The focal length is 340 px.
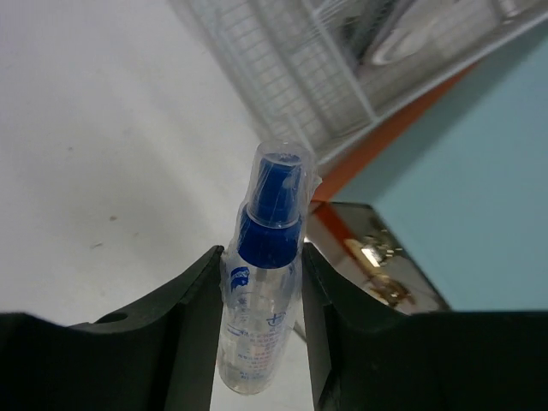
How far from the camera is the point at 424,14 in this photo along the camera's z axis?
0.284 metres

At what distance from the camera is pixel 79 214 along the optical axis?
298 mm

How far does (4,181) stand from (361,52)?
33.4cm

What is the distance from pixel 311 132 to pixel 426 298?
18.6 centimetres

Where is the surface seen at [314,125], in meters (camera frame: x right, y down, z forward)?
(0.039, -0.083, 0.339)

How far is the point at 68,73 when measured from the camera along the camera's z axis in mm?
292

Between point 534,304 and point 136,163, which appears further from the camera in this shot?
point 136,163

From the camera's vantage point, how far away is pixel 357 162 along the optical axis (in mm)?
293

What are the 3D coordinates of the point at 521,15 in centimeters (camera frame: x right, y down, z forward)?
(26.0, -20.4, 35.5)

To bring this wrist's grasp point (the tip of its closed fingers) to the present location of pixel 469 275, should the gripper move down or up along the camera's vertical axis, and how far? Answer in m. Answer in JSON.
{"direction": "down", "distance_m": 0.024}

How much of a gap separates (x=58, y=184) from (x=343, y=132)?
0.886 ft

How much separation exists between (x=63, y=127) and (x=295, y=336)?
0.959 feet

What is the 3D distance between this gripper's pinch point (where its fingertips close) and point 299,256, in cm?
2.0

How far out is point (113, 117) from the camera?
0.987 ft

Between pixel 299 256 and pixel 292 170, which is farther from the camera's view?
pixel 299 256

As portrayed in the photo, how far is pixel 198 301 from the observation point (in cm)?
9.2

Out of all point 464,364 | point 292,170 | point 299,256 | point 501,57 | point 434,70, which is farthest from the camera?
point 434,70

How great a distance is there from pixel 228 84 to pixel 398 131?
162mm

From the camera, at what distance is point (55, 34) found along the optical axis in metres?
0.289

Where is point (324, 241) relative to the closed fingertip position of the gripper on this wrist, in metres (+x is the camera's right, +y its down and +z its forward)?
(0.055, 0.015, 0.197)

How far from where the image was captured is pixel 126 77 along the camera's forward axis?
302 millimetres

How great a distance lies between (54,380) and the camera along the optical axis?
39 mm

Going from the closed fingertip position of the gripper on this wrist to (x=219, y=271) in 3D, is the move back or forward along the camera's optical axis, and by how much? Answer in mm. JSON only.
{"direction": "back", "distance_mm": 24}

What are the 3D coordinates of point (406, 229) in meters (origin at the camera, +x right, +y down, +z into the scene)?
(0.078, 0.013, 0.201)

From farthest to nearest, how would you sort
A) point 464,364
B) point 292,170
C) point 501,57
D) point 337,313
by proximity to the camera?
point 501,57, point 292,170, point 337,313, point 464,364

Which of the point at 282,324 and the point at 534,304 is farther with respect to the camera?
the point at 534,304

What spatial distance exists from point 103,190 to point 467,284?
298mm
